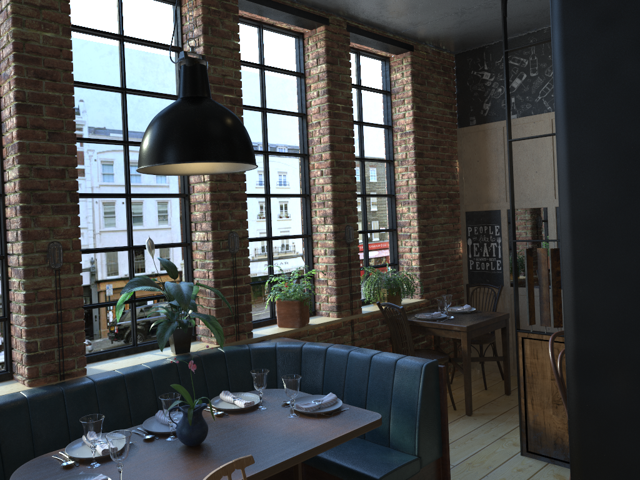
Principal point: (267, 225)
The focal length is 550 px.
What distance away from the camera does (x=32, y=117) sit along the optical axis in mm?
2907

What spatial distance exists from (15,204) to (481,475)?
316 cm

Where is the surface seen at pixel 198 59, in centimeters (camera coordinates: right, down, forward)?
(-30, -71, 236)

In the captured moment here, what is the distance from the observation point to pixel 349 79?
4.65 meters

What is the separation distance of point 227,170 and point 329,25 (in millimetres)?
2420

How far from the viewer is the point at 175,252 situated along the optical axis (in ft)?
12.5

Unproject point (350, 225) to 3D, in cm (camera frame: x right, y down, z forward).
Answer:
(69, 0, 456)

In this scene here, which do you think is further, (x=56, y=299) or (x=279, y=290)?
(x=279, y=290)

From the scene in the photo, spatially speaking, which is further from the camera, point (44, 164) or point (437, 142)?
point (437, 142)

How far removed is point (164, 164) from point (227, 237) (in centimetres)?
161

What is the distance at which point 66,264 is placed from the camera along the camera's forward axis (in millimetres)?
3013

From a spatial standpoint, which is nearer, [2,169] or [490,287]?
[2,169]

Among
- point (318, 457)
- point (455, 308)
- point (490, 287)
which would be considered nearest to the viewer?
point (318, 457)

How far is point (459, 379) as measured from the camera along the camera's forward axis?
213 inches

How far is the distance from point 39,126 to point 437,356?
3488 mm

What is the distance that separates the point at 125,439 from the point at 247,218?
2066 millimetres

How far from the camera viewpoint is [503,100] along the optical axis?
545 cm

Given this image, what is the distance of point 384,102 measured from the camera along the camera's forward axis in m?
5.46

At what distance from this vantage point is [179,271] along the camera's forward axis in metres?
3.83

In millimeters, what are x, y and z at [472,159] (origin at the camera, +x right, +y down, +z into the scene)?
(2114, -684, 5699)

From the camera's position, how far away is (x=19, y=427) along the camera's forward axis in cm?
263

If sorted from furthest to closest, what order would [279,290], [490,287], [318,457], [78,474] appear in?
[490,287] > [279,290] > [318,457] > [78,474]

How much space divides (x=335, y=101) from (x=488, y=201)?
2.13 metres
